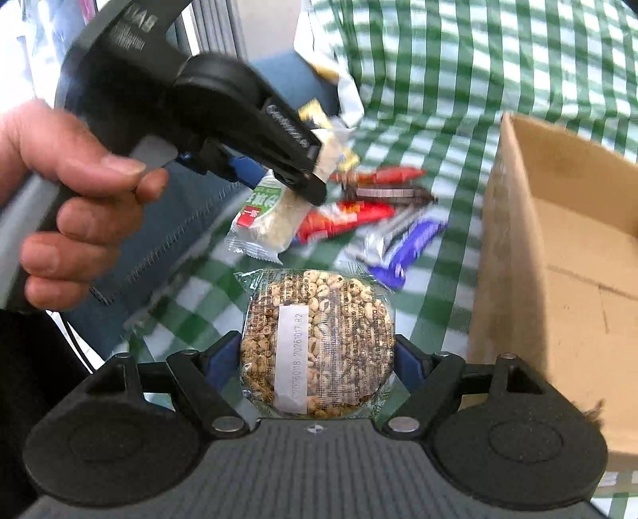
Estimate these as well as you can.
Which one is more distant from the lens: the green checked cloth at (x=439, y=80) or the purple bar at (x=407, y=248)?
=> The green checked cloth
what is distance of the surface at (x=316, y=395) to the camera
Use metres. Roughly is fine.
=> 0.10 m
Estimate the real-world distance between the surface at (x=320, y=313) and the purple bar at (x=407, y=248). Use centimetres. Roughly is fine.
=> 20 cm
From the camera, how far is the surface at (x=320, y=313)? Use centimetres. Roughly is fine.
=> 12 cm
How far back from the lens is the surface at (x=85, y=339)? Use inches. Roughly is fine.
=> 9 in
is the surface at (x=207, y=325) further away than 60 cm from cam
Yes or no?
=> No
